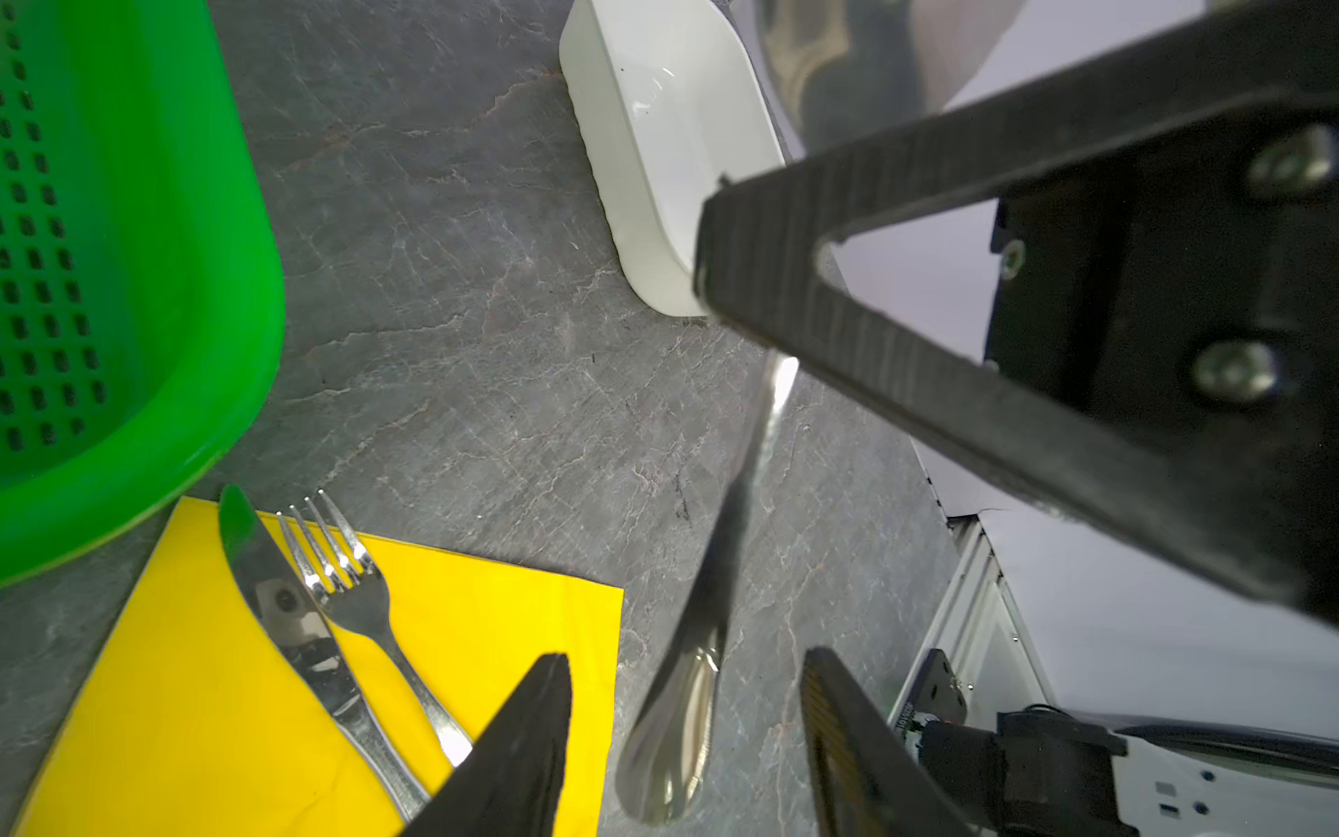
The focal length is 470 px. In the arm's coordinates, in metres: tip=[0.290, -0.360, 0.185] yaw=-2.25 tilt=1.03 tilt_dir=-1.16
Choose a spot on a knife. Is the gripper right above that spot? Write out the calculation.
Knife: at (272, 588)
Going straight down, the gripper lands at: (452, 650)
Gap right in the picture: about -0.070 m
Gap up in the picture: about 0.023 m
Picture right, in the arm's axes = (cos(yaw), sin(yaw)) = (cos(-2.25), sin(-2.25)) = (-0.628, -0.778)
Picture up, in the arm's axes = (-sin(yaw), cos(yaw)) = (0.778, -0.628)
Move = gap right * picture right + gap up * picture up = -0.070 * (-0.628, -0.778) + 0.023 * (0.778, -0.628) = (0.062, 0.040) m
Goal = tip + move = (0.290, -0.360) + (0.062, 0.040) = (0.352, -0.320) m
Distance to move = sqrt(0.062^2 + 0.040^2) = 0.074 m
Lined up (within 0.02 m)? 0.074 >= 0.02, so no
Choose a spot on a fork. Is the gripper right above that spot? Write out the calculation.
Fork: at (356, 602)
Going straight down, the gripper lands at: (452, 650)
Gap right in the picture: about -0.041 m
Gap up in the picture: about 0.019 m
Picture right, in the arm's axes = (cos(yaw), sin(yaw)) = (cos(-2.25), sin(-2.25)) = (-0.628, -0.778)
Picture up, in the arm's axes = (-sin(yaw), cos(yaw)) = (0.778, -0.628)
Move = gap right * picture right + gap up * picture up = -0.041 * (-0.628, -0.778) + 0.019 * (0.778, -0.628) = (0.041, 0.020) m
Goal = tip + move = (0.290, -0.360) + (0.041, 0.020) = (0.331, -0.340) m
Distance to move = sqrt(0.041^2 + 0.020^2) = 0.046 m
Lined up (within 0.02 m)? 0.046 >= 0.02, so no
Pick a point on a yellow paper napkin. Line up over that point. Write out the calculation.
Yellow paper napkin: at (197, 745)
Going straight down, the gripper lands at: (452, 650)
Gap right in the picture: about -0.078 m
Gap up in the picture: about -0.024 m
Picture right, in the arm's axes = (cos(yaw), sin(yaw)) = (cos(-2.25), sin(-2.25)) = (-0.628, -0.778)
Picture up, in the arm's axes = (-sin(yaw), cos(yaw)) = (0.778, -0.628)
Move = gap right * picture right + gap up * picture up = -0.078 * (-0.628, -0.778) + (-0.024) * (0.778, -0.628) = (0.030, 0.076) m
Goal = tip + move = (0.290, -0.360) + (0.030, 0.076) = (0.320, -0.284) m
Distance to move = sqrt(0.030^2 + 0.076^2) = 0.082 m
Lined up before the move (within 0.02 m)? 0.082 >= 0.02, so no
